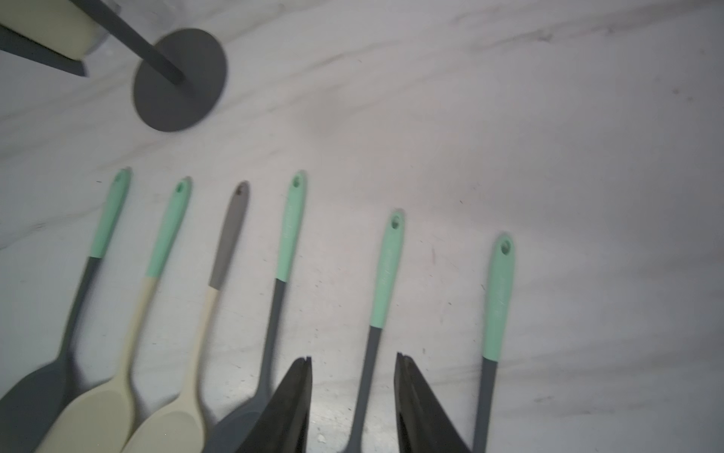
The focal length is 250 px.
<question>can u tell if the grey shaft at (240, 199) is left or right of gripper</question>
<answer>Left.</answer>
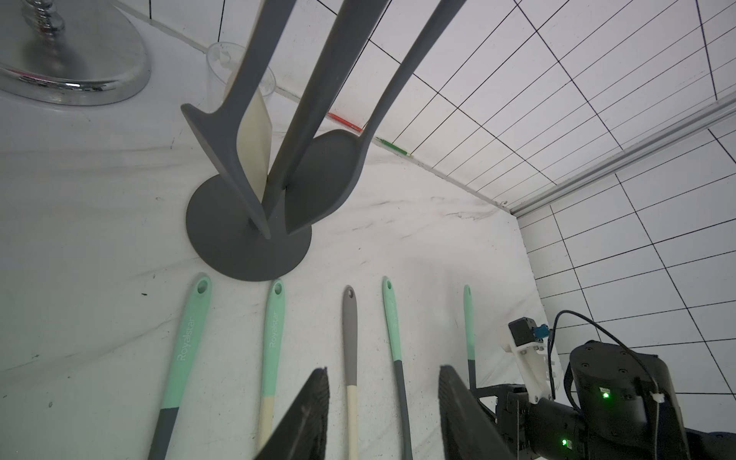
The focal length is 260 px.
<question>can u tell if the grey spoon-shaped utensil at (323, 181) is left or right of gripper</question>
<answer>Left.</answer>
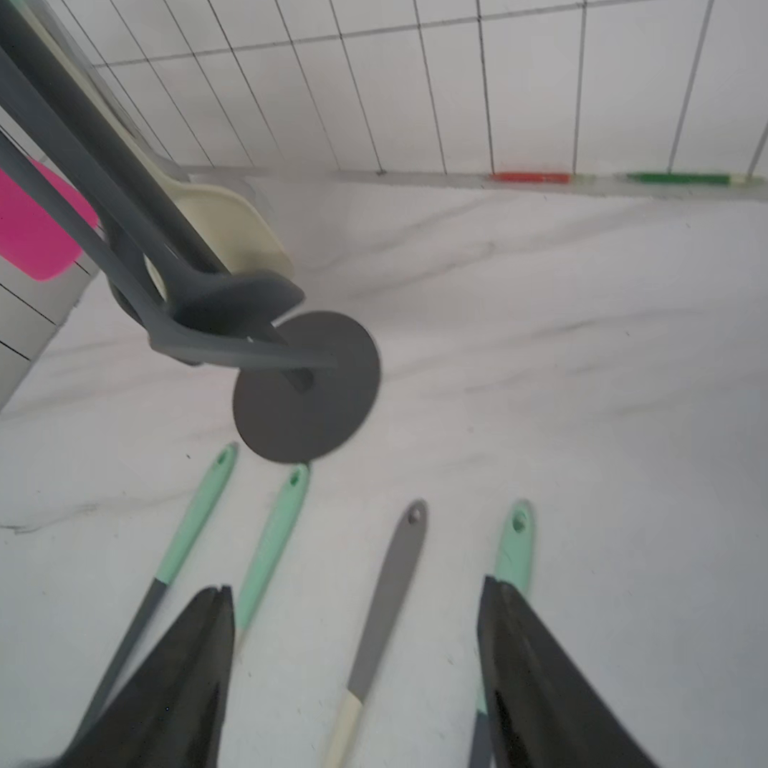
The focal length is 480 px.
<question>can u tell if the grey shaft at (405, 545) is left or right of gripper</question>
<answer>Right.</answer>
